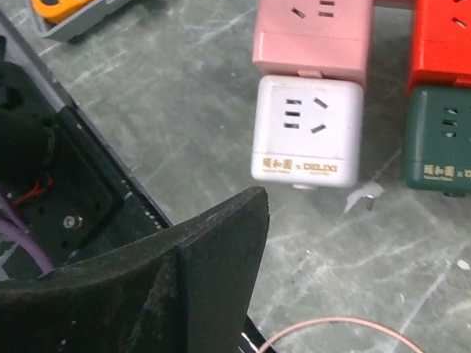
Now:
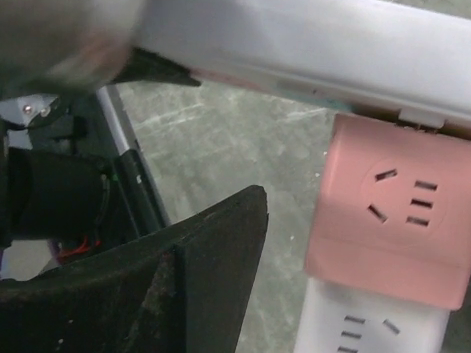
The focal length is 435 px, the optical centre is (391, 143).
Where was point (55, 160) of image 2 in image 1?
out of view
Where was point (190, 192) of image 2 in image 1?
[128, 122]
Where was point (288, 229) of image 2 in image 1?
[218, 122]
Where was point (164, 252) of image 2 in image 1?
on the gripper
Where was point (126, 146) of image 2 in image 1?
[62, 104]
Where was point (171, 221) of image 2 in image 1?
[117, 155]
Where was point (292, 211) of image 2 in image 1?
[218, 107]
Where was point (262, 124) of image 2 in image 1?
[181, 51]
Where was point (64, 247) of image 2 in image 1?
[17, 194]
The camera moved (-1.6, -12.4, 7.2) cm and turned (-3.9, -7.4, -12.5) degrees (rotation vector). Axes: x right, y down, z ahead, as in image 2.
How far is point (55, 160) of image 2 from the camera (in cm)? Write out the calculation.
Match in image 1: out of view, so can't triangulate
Estimated depth ≈ 30.0 cm
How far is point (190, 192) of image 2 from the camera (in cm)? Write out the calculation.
Match in image 1: (128, 122)
Lens distortion: small
Without the rotation = (128, 122) rotated by (3.9, 7.4, 12.5) degrees = (210, 47)
Disparity in y = 47 - 192 = -145 px
Pixels from centre = 47 - 143 = -96 px
Depth = (focal length · move down - pixels from centre · move ahead) / disparity = (435 · (-12.4) - (-96) · 7.2) / (-145) = (-5394 - (-691.2)) / (-145) = -4702.8 / (-145) = 32.4 cm
